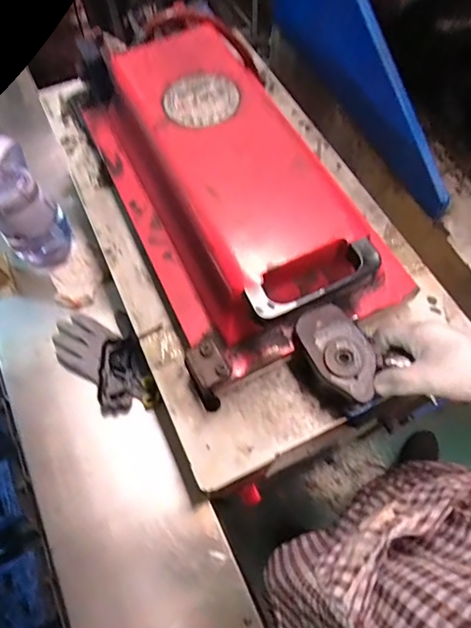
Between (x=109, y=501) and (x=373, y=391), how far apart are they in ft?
1.360

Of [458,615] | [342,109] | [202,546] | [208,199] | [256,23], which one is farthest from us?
[256,23]

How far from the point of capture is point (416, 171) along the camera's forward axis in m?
0.607

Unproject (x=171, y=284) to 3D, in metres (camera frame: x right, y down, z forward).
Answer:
(-0.083, -0.038, 0.541)

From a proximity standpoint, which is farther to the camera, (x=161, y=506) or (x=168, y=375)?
(x=161, y=506)

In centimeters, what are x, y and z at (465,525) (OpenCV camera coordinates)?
(18.6, 17.1, 34.0)

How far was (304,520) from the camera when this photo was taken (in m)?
1.277

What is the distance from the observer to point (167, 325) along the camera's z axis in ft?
1.822

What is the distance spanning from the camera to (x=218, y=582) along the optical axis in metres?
0.566

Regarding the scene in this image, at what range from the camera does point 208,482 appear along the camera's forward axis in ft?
1.553

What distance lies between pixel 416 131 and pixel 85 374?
616mm

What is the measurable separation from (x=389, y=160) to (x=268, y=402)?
0.432m

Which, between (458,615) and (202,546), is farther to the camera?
(202,546)

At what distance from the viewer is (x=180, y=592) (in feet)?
1.854

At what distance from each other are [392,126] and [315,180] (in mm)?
244

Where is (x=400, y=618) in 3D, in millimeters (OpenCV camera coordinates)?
(106, 195, 269)

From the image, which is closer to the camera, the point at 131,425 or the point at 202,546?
the point at 202,546

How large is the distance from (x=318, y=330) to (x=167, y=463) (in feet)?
1.043

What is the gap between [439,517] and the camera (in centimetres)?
34.3

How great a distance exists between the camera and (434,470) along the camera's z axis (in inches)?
23.71

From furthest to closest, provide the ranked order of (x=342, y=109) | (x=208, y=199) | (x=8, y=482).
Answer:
(x=342, y=109)
(x=8, y=482)
(x=208, y=199)

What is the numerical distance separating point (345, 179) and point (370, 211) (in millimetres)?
73

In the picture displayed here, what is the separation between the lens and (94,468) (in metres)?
0.630
